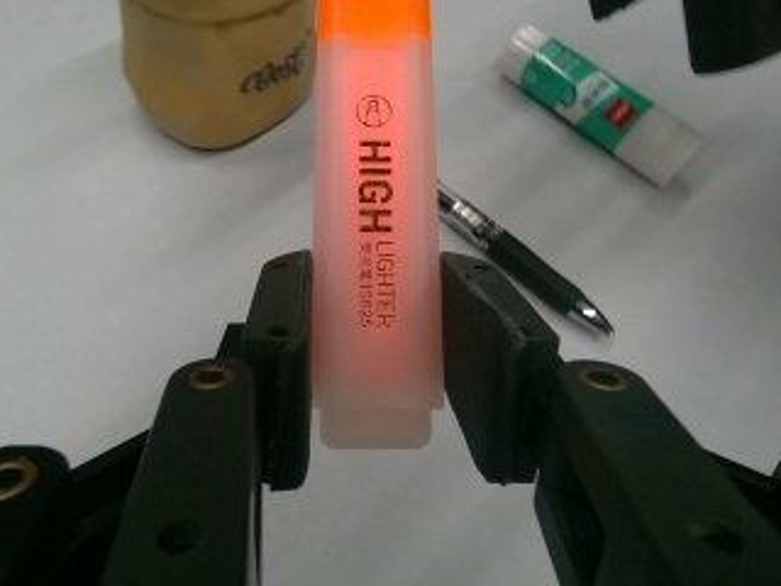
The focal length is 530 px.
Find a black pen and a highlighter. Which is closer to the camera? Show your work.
Black pen: pixel (516, 260), depth: about 20.3 cm
Highlighter: pixel (377, 352), depth: about 9.0 cm
Compare the depths: 9.0 < 20.3
Answer: highlighter
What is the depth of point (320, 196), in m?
0.095
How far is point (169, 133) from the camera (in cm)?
22.3
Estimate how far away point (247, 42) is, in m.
0.191
